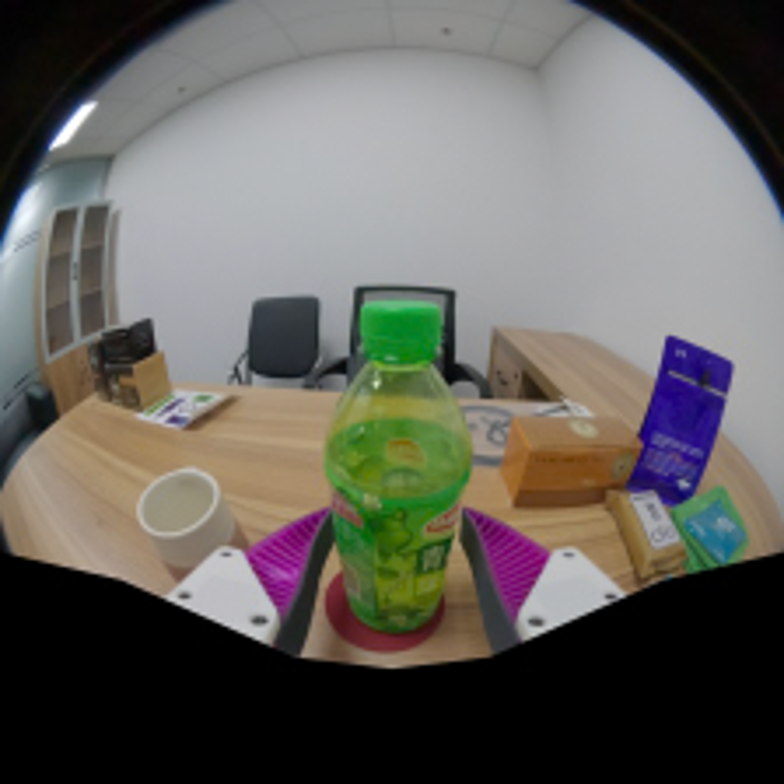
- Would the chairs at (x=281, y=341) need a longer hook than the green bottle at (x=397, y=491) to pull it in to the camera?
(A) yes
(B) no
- A
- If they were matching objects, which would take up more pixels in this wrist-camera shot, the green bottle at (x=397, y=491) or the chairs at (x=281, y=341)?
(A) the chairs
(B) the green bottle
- B
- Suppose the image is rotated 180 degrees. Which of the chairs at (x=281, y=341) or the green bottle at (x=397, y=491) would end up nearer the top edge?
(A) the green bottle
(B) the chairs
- A
